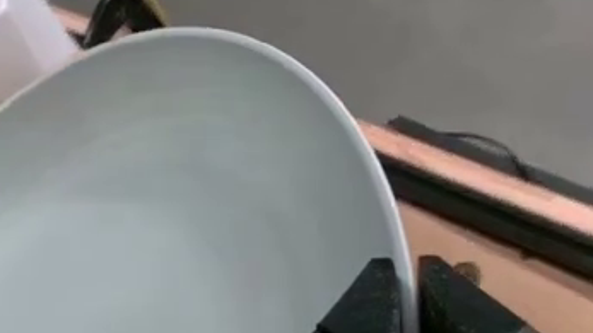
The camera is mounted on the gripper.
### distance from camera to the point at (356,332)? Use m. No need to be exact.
About 0.07 metres

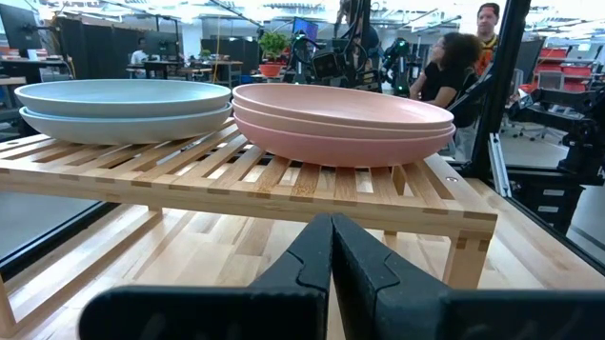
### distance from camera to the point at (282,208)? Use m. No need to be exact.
About 0.20 metres

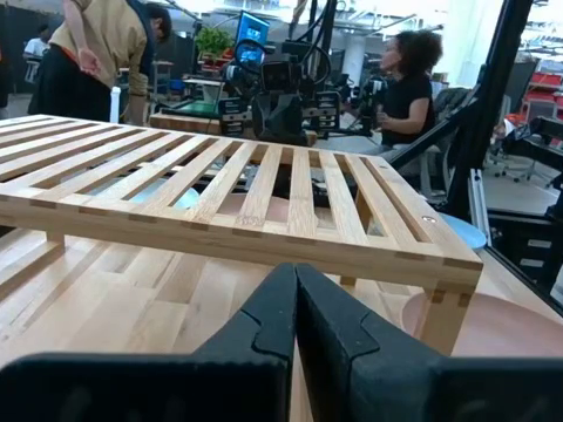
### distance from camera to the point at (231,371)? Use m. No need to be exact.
About 0.03 metres

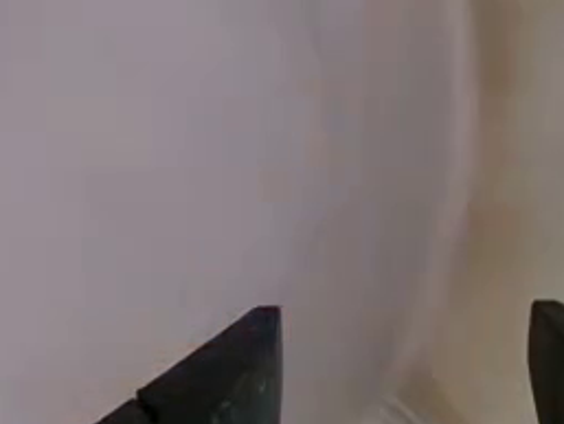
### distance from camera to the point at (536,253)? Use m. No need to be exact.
About 0.13 metres

